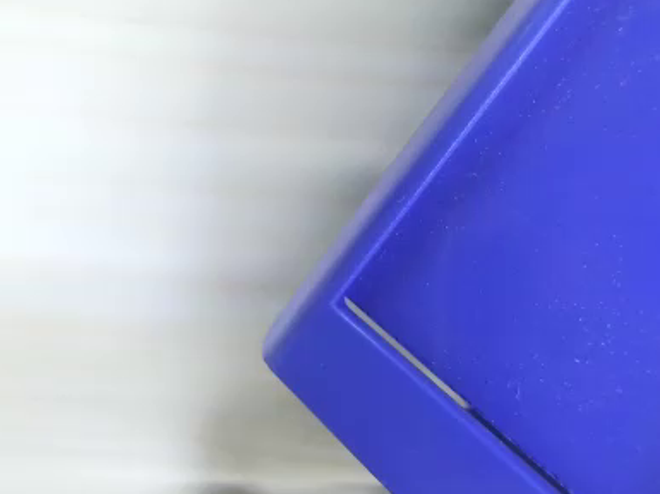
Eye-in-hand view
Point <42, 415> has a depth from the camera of 11.2cm.
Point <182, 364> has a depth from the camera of 11.6cm.
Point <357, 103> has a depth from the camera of 12.8cm.
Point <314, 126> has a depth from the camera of 12.6cm.
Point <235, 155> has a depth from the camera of 12.4cm.
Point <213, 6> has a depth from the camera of 12.8cm.
